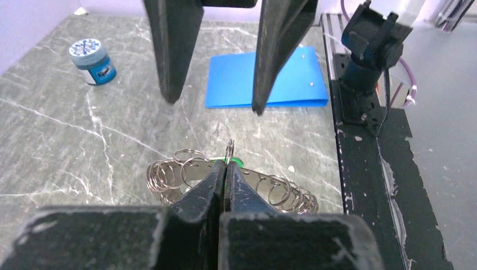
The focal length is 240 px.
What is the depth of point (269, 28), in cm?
11.0
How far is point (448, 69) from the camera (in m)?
0.506
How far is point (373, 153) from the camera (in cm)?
38.6
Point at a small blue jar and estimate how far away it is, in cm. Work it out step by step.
Pixel: (88, 53)
Edge pixels: (78, 69), (107, 54)
Size in the image = √((107 − 78)² + (69 − 54)²) = 33 px
Actual size ≈ 6.1 cm
Depth = focal length × actual size ÷ size in the image = 240 × 6.1 ÷ 33 = 44.4 cm
